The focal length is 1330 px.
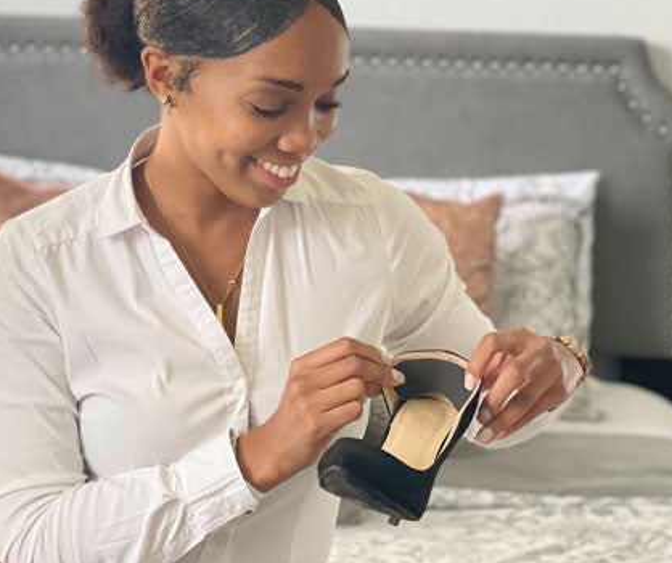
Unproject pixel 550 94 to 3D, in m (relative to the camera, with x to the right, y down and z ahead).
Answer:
(0.49, -0.43, 3.07)

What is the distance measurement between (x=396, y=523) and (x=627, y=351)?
2.01m

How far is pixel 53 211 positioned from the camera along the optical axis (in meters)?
1.36

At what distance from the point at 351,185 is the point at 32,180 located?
1666 mm

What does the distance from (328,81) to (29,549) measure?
0.52 metres

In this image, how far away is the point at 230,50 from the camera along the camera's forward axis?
1258 mm

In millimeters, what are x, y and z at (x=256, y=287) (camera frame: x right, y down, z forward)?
(-82, 6, 1369)

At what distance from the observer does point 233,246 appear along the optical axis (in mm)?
1433

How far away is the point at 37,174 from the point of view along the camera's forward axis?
117 inches

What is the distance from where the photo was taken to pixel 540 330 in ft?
9.09

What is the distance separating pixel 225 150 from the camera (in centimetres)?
129

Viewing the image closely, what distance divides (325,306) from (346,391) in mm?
233

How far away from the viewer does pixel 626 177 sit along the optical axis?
307cm

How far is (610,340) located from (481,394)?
1911mm

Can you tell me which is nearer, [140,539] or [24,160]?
[140,539]

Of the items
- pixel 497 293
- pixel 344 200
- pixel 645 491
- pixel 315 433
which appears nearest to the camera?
pixel 315 433

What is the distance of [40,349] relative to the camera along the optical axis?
4.30ft

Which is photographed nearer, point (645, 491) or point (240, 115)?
point (240, 115)

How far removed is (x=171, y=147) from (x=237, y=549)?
1.40 ft

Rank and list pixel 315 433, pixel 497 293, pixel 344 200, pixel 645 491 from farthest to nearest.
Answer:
pixel 497 293
pixel 645 491
pixel 344 200
pixel 315 433

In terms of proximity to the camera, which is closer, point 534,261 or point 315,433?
point 315,433

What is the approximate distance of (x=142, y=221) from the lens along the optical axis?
4.43 feet

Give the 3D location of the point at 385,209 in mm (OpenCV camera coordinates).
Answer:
(53, -78, 1452)
